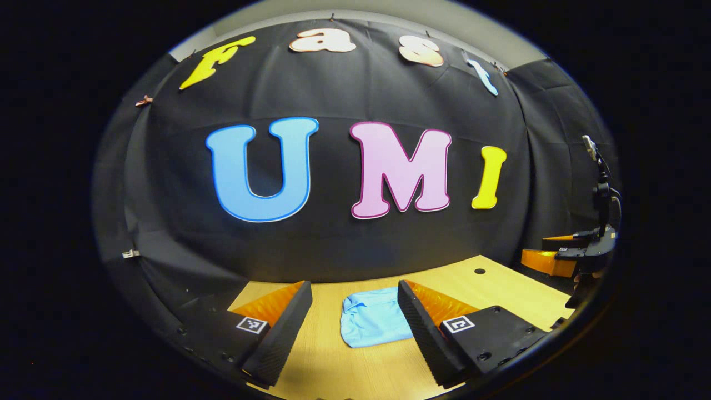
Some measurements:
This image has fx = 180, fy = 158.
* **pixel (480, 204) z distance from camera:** 24.1 inches.
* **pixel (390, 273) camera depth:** 24.7 inches.
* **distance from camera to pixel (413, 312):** 3.7 inches.
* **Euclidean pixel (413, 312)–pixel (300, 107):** 20.3 inches.
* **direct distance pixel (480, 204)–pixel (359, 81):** 26.5 inches.
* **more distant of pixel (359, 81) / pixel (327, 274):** Pixel (327, 274).
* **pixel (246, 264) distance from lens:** 18.9 inches.
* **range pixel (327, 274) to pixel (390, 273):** 9.2 inches.
